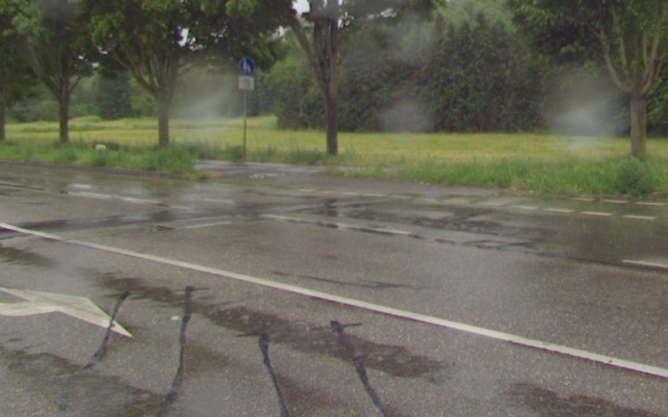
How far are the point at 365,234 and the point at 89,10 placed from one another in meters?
22.1

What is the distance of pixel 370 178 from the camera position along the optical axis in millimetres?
19110

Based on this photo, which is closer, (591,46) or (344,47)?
(591,46)

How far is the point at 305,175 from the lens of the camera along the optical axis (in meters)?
21.0

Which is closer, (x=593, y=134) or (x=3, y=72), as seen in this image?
(x=3, y=72)

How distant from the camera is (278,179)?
791 inches

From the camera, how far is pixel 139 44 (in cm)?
3127

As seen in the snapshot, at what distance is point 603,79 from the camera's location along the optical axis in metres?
20.6

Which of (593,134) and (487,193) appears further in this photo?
(593,134)

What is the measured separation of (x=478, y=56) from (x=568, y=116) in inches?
362

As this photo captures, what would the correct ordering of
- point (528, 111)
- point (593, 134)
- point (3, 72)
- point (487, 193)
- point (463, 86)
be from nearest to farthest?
point (487, 193), point (3, 72), point (593, 134), point (528, 111), point (463, 86)

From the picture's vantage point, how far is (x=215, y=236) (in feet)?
34.0

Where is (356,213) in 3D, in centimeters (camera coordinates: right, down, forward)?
(38, 7, 1290)

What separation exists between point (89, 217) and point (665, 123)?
37556 mm

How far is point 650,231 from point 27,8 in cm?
2905

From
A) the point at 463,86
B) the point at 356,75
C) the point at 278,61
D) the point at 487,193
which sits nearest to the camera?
the point at 487,193

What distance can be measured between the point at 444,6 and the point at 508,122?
31.5 meters

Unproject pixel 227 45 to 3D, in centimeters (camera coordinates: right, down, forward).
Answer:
(-388, -579, 2933)

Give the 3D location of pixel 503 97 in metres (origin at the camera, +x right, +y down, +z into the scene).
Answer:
(12.26, -7.80, 57.06)

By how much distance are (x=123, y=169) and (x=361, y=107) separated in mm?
45843

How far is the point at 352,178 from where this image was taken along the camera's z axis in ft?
64.6

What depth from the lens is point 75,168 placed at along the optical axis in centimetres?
2426

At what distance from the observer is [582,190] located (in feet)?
50.6
